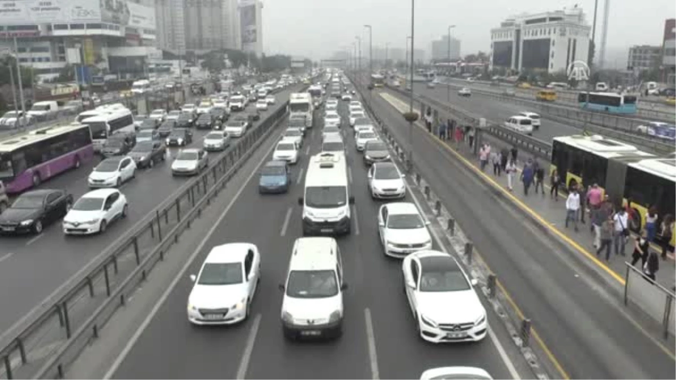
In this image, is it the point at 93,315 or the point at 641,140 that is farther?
the point at 641,140

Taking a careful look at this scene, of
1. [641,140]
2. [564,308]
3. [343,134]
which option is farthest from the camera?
[343,134]

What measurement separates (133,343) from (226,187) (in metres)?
17.0

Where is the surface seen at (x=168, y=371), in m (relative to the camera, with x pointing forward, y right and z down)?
(11.35, -3.44, 3.67)

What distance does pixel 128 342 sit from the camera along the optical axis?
41.3ft

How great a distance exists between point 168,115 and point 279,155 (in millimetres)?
28037

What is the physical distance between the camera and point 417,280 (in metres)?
13.5

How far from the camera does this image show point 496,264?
685 inches

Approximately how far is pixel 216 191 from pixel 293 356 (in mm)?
16325

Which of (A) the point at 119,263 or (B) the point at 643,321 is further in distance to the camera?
(A) the point at 119,263

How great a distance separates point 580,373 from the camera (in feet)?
36.2

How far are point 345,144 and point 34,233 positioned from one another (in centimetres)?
2650

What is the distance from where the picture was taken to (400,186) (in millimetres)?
25562

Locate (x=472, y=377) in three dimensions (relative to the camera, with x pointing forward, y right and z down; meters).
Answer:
(8.66, 2.09, 2.90)

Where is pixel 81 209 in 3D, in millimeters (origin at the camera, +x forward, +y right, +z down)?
(21297, -9731, 749)

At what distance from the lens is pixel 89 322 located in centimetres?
1257

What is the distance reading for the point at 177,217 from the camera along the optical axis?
21.7m

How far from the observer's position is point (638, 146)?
3472 cm

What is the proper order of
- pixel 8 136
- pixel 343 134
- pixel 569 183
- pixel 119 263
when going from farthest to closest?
1. pixel 343 134
2. pixel 8 136
3. pixel 569 183
4. pixel 119 263

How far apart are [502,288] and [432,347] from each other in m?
4.11

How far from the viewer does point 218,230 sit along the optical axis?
70.1 ft

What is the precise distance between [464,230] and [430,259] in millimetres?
7293

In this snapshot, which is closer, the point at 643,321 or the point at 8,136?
the point at 643,321
